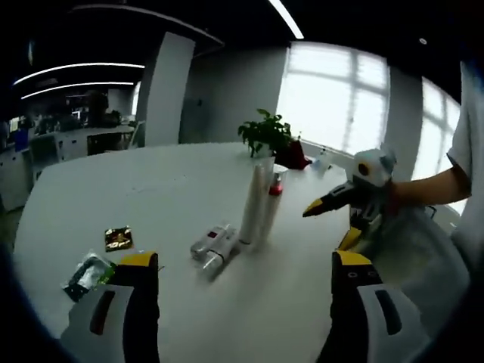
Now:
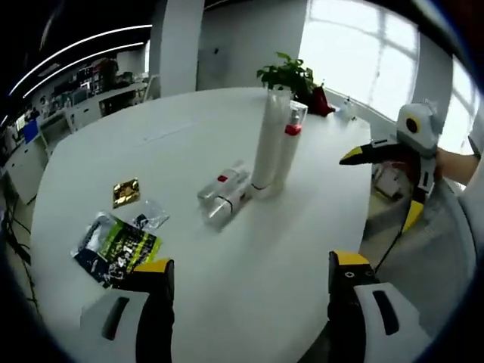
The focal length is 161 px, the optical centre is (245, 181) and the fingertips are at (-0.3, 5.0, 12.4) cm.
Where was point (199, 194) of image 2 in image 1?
[191, 248]
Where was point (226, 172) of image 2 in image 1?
[215, 229]
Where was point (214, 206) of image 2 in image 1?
[207, 259]
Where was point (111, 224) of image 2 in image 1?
[104, 266]
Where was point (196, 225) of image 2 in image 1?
[189, 276]
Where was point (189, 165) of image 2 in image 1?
[179, 220]
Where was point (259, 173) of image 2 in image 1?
[246, 230]
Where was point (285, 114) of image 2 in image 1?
[270, 179]
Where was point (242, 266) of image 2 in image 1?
[236, 312]
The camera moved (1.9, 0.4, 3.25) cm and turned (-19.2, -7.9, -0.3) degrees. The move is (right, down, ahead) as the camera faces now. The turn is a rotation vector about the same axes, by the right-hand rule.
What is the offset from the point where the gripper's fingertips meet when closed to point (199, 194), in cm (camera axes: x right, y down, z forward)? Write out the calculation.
Match in image 1: (191, 248)
Lens distortion: too large to triangulate
Estimated depth ≈ 25.1 cm
Right of the camera ≈ -7.4 cm
Down from the camera ≈ 2.1 cm
Offset = (right, down, depth) − fingertips = (-7.4, 2.1, 25.1) − (-0.3, 5.0, 12.4) = (-7.1, -2.9, 12.7) cm
Between the fingers? no
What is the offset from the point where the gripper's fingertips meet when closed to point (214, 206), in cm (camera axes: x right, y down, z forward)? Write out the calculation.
Match in image 1: (207, 259)
Lens distortion: too large to triangulate
Estimated depth ≈ 23.8 cm
Right of the camera = (x − centre x) × depth ÷ focal length = (214 − 245) × 23.8 ÷ 161 = -4.6 cm
Down from the camera = (y − centre y) × depth ÷ focal length = (206 − 181) × 23.8 ÷ 161 = 3.7 cm
Offset = (right, down, depth) − fingertips = (-4.6, 3.7, 23.8) − (-0.3, 5.0, 12.4) = (-4.3, -1.3, 11.4) cm
Between the fingers? no
